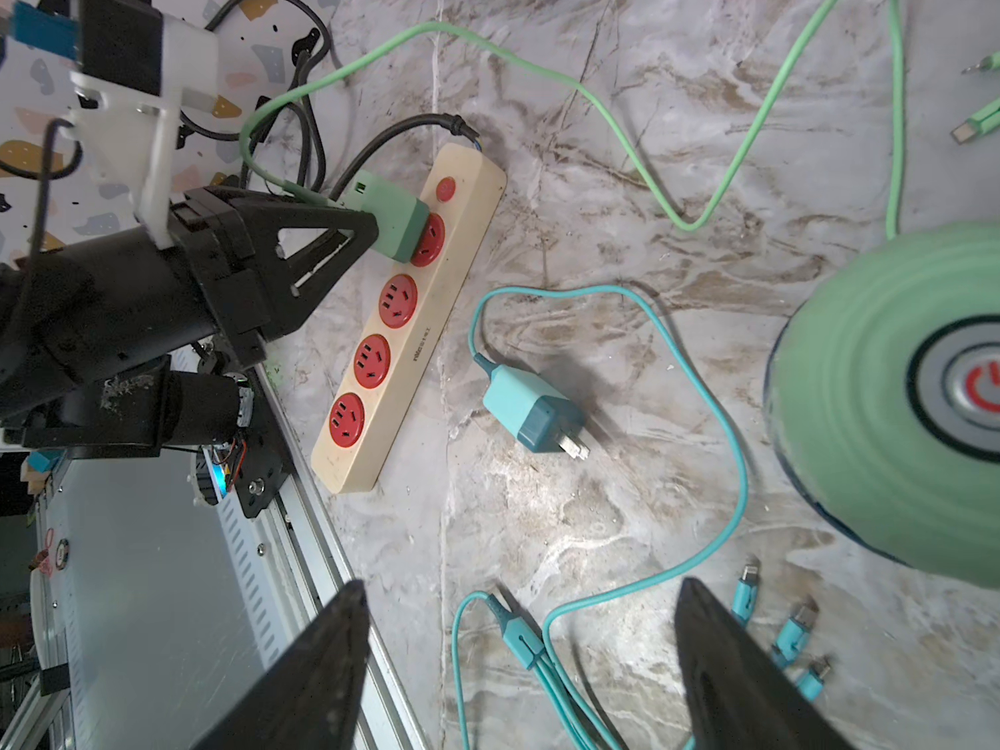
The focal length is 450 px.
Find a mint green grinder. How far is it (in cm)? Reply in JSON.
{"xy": [973, 402], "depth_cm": 9.4}
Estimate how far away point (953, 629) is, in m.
0.169
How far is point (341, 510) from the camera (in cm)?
35.5
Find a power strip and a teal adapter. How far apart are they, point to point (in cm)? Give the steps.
Power strip: at (405, 338), depth ~ 30.8 cm
Teal adapter: at (534, 409), depth ~ 23.1 cm
Offset in the image plane ~ 9.4 cm
Depth offset = 30.8 - 23.1 = 7.7 cm
Distance = sqrt(offset in the image plane**2 + depth offset**2) = sqrt(9.4**2 + 7.7**2) = 12.2 cm
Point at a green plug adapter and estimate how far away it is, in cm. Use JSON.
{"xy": [394, 223], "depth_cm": 29.2}
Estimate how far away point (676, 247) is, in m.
0.247
